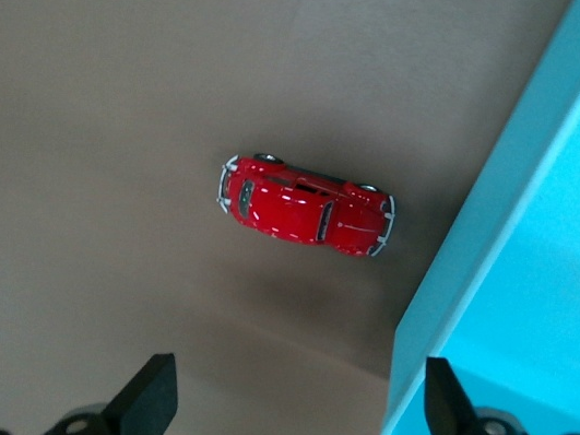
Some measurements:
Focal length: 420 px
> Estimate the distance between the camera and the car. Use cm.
25.6
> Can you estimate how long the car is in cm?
11.8
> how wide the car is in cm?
4.8
